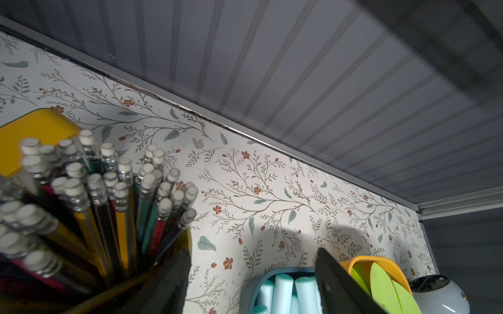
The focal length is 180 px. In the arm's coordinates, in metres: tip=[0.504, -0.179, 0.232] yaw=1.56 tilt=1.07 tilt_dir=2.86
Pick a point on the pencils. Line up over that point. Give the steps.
Pencils: pixel (109, 190)
Spot straight below the gripper: (186, 264)
Error right in the image: about -0.080 m
Error up in the image: about 0.033 m
Image right, in the arm's axes = (cos(yaw), sin(yaw)) = (cos(1.56), sin(1.56)) = (0.011, 1.000)
Image up, in the arm's axes = (-sin(yaw), cos(yaw)) = (-1.000, 0.011)
Move = error right * image right + error up * image up = -0.080 * (0.011, 1.000) + 0.033 * (-1.000, 0.011) = (-0.034, -0.080) m
Goal = tip + move = (0.504, -0.179) + (-0.034, -0.080) = (0.470, -0.259) m
Distance to move = sqrt((-0.034)^2 + (-0.080)^2) = 0.087 m
Lined up to begin with (within 0.02 m)? 0.087 >= 0.02, so no
